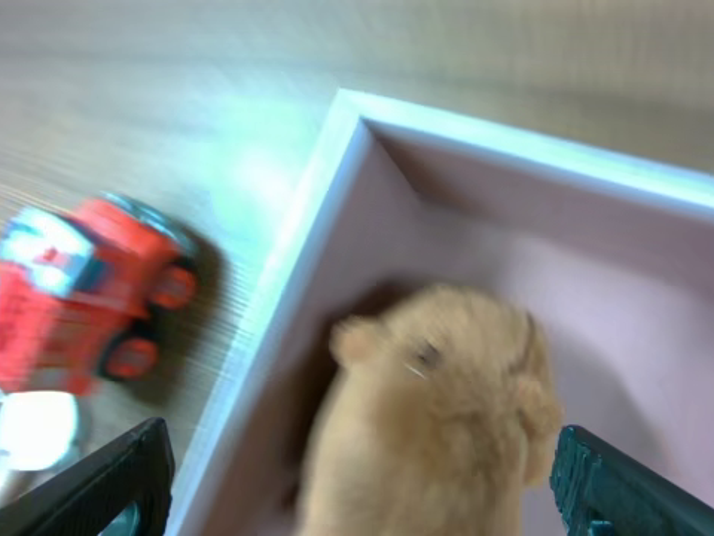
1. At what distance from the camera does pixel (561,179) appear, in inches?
5.3 inches.
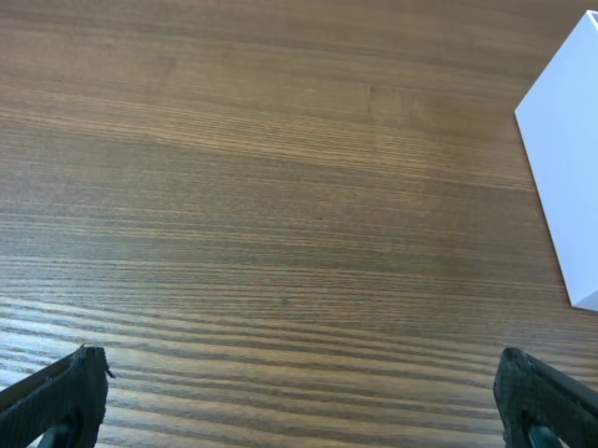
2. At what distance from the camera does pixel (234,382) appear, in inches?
7.5 inches.
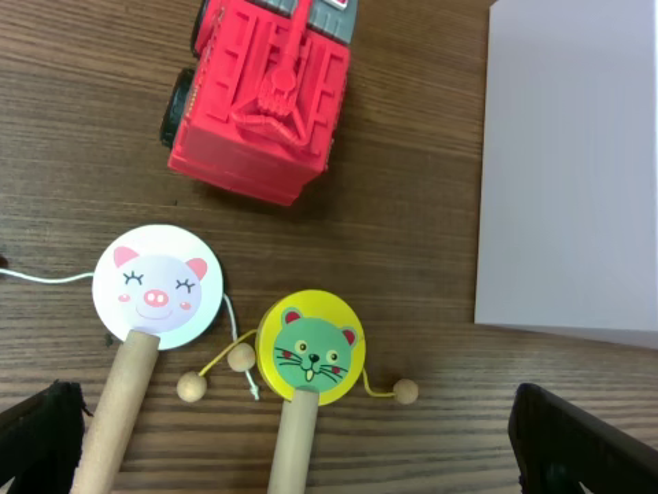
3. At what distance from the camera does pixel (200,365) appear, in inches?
7.1 inches.
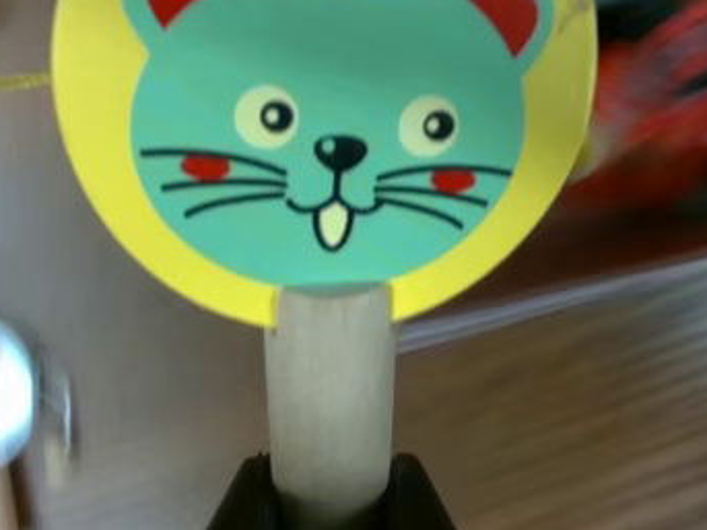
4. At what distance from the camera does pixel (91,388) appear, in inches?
10.7 inches.
